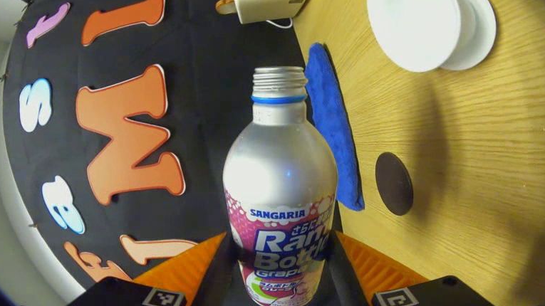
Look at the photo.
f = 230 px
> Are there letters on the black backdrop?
Yes, there are.
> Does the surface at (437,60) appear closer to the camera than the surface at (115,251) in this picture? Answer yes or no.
Yes
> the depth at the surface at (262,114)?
Close to 3.9 in.
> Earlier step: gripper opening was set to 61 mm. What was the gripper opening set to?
It was set to 61 mm.
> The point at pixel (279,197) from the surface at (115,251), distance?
Around 27.9 in, point to point.
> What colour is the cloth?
The cloth is blue.
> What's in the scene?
A gripper with orange and black fingers is at a metal Sangaria bottle. Behind it are a light wooden table with a blue cloth, a dark round item and a white round object. A black backdrop with large colourful letters is also in view.
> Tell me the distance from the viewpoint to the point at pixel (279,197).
About 3.6 in.
